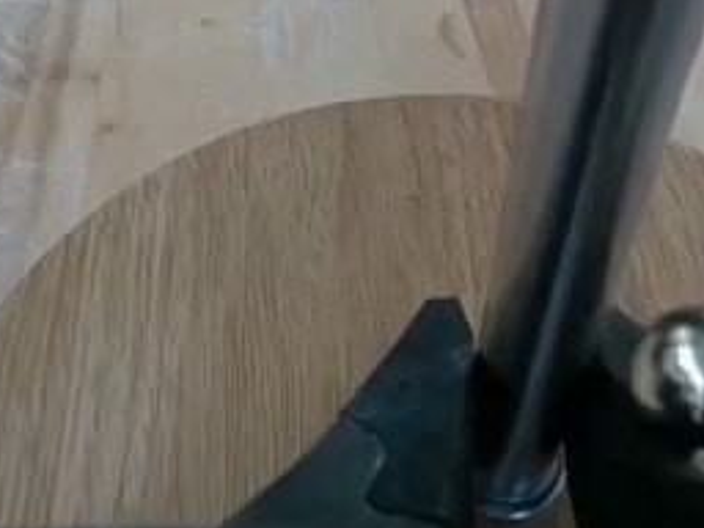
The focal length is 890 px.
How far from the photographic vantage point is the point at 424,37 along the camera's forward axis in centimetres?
22.2

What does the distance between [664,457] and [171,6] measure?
0.194 metres

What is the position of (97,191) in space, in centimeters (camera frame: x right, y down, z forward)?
(-5.2, -1.5, 18.6)

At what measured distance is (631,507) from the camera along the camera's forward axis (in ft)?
0.247

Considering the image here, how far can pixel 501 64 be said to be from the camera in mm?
215

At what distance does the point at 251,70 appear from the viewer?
213 millimetres

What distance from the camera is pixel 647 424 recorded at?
7.1 cm

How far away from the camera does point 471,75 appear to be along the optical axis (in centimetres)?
21.2

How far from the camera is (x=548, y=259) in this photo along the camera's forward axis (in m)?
0.080

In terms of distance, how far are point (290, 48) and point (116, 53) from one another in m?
0.041

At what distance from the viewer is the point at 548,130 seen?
0.072 metres

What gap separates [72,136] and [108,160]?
0.039 feet

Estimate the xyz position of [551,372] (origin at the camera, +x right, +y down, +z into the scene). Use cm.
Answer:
(2.1, 1.1, 8.9)

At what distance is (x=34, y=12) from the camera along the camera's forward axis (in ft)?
0.744

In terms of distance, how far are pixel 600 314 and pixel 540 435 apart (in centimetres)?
1.9

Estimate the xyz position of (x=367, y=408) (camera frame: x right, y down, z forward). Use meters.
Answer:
(0.002, 0.012, 0.075)
